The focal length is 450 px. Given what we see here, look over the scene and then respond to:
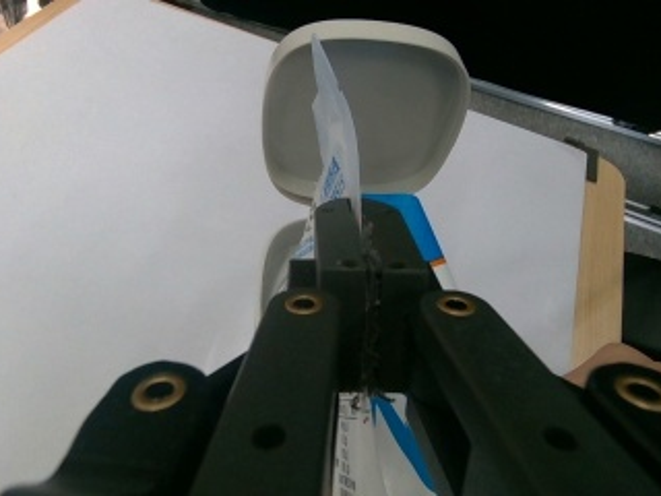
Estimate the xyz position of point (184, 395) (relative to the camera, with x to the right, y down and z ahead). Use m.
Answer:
(-0.020, 0.020, 0.060)

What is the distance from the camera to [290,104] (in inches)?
6.39

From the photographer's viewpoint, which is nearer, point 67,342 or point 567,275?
point 67,342

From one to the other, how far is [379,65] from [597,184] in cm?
33.1

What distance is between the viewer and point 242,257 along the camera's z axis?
30.0 cm

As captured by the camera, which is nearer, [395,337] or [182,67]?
[395,337]

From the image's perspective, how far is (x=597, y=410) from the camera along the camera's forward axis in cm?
6.1

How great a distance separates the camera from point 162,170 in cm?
33.2

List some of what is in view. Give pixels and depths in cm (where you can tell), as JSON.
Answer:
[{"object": "pale rounded dish", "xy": [366, 110], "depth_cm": 16.9}, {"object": "pouch", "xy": [335, 176]}]

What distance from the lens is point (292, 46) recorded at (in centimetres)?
14.3

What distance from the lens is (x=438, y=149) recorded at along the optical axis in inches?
7.22

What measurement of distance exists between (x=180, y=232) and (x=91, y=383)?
10.9 centimetres

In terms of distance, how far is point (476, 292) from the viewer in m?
0.309

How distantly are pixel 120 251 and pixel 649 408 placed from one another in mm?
293

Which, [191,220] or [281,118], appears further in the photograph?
[191,220]

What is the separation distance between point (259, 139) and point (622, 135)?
58.50 inches

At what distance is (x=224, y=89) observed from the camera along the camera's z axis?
390 mm

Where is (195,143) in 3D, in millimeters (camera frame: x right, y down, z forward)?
(-106, -82, 351)
